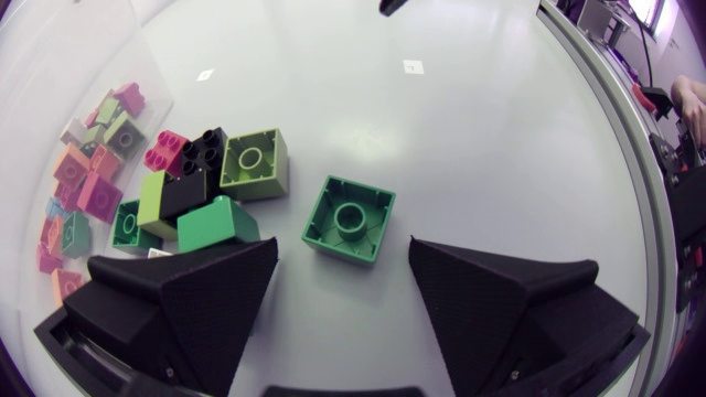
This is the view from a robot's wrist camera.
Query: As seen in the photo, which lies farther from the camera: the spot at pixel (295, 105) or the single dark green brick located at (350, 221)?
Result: The spot at pixel (295, 105)
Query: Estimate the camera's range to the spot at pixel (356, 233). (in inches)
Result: 3.9 inches
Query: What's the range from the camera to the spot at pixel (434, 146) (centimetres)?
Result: 14.2 centimetres
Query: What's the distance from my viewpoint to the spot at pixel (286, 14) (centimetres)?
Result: 24.9 centimetres
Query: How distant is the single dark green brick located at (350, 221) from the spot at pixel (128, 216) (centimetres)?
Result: 14.2 centimetres
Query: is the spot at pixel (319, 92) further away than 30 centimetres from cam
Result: No
